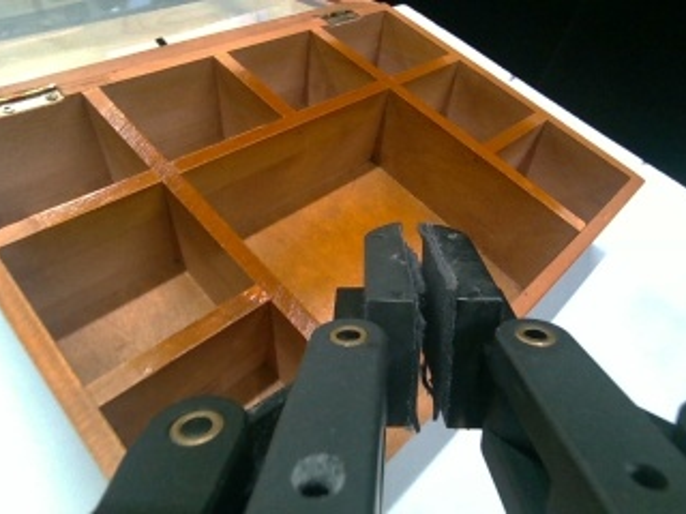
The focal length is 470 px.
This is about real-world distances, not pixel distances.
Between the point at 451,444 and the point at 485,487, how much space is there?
20 mm

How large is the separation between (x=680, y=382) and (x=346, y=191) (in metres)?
0.196

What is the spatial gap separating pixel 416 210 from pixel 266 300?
0.431 feet

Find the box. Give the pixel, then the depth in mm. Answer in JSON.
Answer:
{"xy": [196, 200], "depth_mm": 173}

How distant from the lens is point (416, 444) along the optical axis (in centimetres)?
18.4

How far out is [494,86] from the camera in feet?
0.868

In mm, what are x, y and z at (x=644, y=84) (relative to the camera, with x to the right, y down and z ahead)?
(531, -304, 789)

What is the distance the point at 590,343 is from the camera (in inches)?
8.95

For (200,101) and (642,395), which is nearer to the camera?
(642,395)

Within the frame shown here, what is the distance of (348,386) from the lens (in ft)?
0.204

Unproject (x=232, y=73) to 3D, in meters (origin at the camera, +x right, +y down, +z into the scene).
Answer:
(-0.053, -0.088, 0.226)

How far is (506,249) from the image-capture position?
23.4 cm

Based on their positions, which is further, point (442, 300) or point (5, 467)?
point (5, 467)

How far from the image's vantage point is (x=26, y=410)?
17.1cm

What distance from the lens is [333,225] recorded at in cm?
24.3

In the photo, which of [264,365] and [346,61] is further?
[346,61]

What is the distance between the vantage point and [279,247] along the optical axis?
22.9cm
